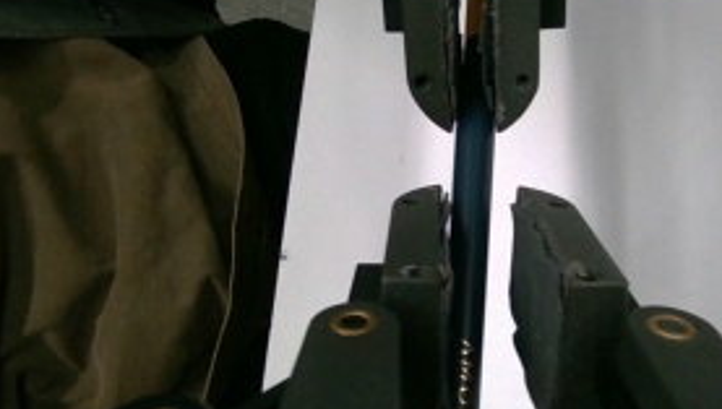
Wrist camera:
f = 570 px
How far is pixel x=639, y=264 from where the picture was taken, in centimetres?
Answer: 18.2
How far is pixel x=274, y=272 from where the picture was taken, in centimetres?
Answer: 34.0
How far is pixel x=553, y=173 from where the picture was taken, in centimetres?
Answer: 20.1
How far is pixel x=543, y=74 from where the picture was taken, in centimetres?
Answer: 21.4
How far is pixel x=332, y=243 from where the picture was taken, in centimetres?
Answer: 21.8
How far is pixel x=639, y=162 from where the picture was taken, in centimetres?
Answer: 19.2
